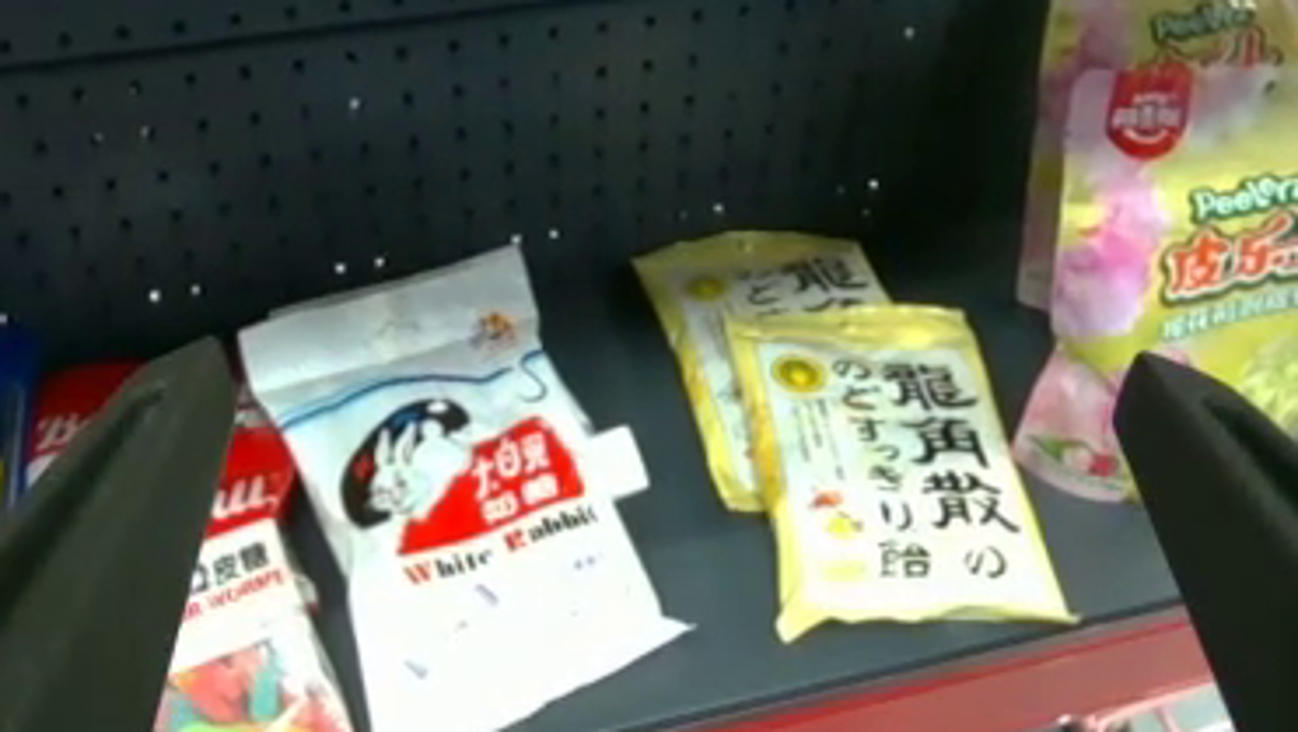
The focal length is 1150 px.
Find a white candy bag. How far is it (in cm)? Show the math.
Pixel: (407, 387)
Edges: (354, 294), (537, 708)
Size in pixels = √((537 − 354)² + (708 − 294)²) = 453 px
Physical size ≈ 20.8 cm
Distance = focal length × physical size / size in pixels = 1150 × 20.8 / 453 = 52.8 cm
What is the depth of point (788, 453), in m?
0.533
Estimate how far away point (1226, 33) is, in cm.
57.1
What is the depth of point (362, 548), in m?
0.479
